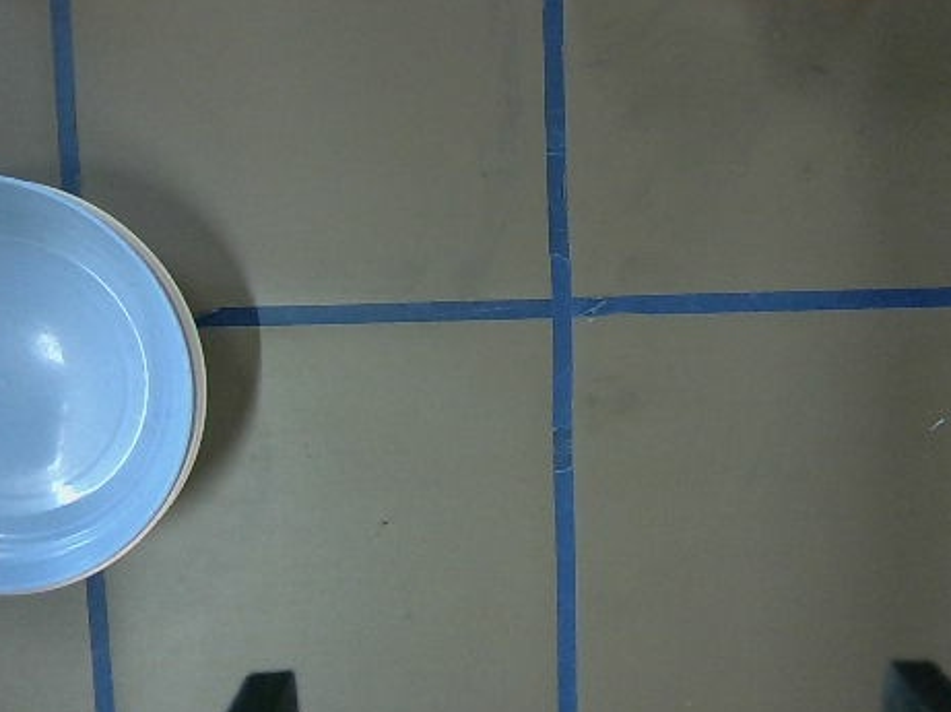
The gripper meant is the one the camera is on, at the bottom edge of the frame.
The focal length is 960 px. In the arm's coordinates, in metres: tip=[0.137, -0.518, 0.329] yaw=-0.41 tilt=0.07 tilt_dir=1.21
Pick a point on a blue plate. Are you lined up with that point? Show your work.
Blue plate: at (3, 378)
Where the gripper would land: (542, 428)
Gap right in the picture ~ -0.274 m
Gap up in the picture ~ 0.034 m
Picture right, in the arm's axes = (cos(yaw), sin(yaw)) = (cos(-0.41), sin(-0.41)) = (0.917, -0.399)
Picture up, in the arm's axes = (-sin(yaw), cos(yaw)) = (0.399, 0.917)
Move = gap right * picture right + gap up * picture up = -0.274 * (0.917, -0.399) + 0.034 * (0.399, 0.917) = (-0.238, 0.141) m
Target = tip + move = (0.137, -0.518) + (-0.238, 0.141) = (-0.101, -0.377) m
Length of the move = sqrt((-0.238)**2 + 0.141**2) = 0.277 m
Lined up (within 0.02 m)? 0.277 >= 0.02, so no
